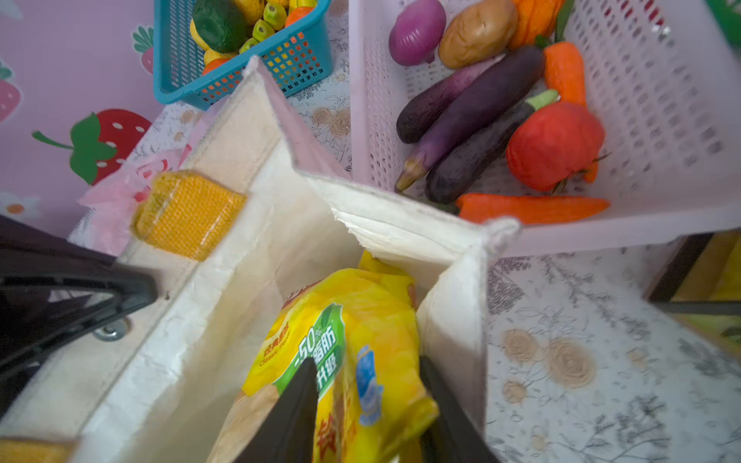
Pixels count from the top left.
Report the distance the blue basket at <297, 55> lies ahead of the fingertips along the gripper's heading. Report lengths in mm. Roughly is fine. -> 345
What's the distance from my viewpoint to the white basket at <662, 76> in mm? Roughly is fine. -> 205
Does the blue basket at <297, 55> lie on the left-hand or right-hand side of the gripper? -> left
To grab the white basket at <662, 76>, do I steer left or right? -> right
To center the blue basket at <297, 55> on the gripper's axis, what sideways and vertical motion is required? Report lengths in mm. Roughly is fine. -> 87 left / 121 up
